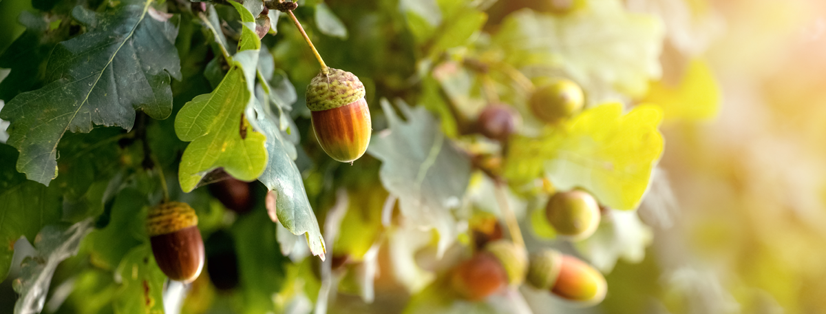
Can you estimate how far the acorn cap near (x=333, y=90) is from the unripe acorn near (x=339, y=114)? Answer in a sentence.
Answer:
The distance of the unripe acorn near (x=339, y=114) from the acorn cap near (x=333, y=90) is about 7 mm.
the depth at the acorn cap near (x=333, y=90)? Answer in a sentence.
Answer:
The photo places the acorn cap near (x=333, y=90) at a depth of 162 mm.
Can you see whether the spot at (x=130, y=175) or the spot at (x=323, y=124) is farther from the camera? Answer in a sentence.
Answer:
Measured from the camera, the farther of the spot at (x=130, y=175) and the spot at (x=323, y=124) is the spot at (x=130, y=175).
